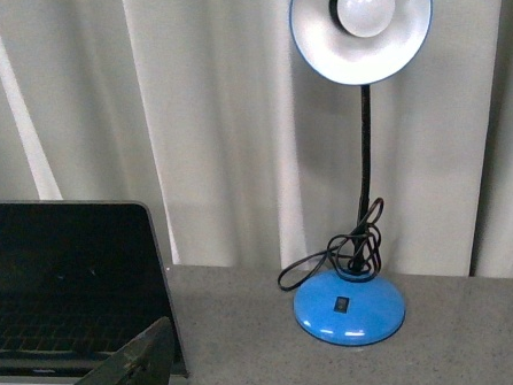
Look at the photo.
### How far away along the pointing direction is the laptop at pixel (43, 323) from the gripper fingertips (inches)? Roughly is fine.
10

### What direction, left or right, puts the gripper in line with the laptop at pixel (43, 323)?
left

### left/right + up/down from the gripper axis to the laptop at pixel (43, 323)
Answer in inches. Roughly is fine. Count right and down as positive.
[-11, 9]

